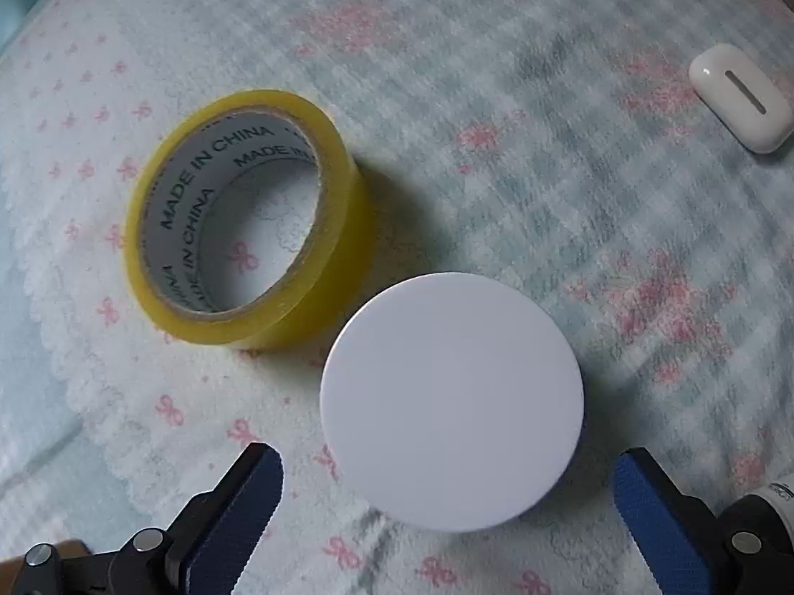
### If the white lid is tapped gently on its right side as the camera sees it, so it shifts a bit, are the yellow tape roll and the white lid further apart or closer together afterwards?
closer together

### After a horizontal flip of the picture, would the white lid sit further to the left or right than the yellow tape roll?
left

